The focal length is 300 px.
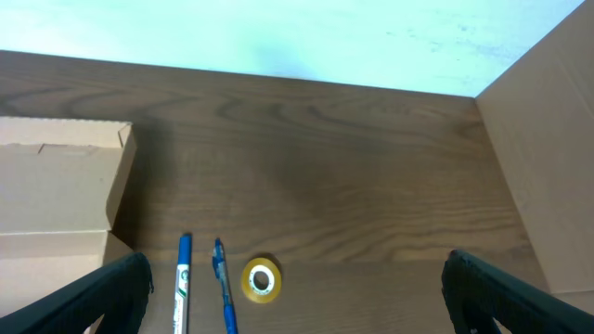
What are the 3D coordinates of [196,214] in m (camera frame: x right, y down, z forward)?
(-0.144, 0.072, 0.443)

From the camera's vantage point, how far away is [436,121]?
622 millimetres

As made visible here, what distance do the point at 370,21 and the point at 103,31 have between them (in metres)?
0.433

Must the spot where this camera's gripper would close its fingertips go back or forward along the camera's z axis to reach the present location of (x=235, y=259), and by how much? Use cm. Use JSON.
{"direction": "forward", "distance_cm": 33.0}

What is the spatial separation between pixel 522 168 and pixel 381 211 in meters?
0.294

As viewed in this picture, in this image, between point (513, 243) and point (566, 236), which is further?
point (513, 243)

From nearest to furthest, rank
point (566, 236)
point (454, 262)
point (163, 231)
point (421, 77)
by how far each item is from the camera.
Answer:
point (454, 262) < point (163, 231) < point (566, 236) < point (421, 77)

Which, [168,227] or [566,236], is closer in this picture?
[168,227]

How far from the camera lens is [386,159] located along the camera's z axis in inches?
21.83

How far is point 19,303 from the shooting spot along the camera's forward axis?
35.3 cm

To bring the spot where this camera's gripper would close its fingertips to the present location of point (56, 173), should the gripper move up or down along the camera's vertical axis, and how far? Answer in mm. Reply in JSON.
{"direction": "up", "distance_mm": 26}

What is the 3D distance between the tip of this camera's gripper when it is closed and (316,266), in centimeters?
36.8

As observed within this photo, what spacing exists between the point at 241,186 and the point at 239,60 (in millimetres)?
239

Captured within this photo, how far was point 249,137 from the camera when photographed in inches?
20.42

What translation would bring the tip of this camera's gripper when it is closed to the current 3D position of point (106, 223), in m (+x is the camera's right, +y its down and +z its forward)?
(-0.204, 0.028, 0.229)

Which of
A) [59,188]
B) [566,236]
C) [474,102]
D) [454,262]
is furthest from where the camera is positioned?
[474,102]

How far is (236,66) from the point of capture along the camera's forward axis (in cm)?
56.5

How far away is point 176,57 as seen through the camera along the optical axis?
21.23 inches

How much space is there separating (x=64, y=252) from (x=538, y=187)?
2.410 feet

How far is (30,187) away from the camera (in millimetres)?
340

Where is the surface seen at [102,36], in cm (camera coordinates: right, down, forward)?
(-31.5, -21.2, 48.9)

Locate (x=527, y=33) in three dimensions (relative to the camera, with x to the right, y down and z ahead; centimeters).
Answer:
(41.0, -23.2, 52.4)

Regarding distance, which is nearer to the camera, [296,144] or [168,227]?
[168,227]

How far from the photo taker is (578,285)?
0.462 metres

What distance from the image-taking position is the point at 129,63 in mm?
539

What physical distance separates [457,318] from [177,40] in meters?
0.547

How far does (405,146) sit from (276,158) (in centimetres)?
25.3
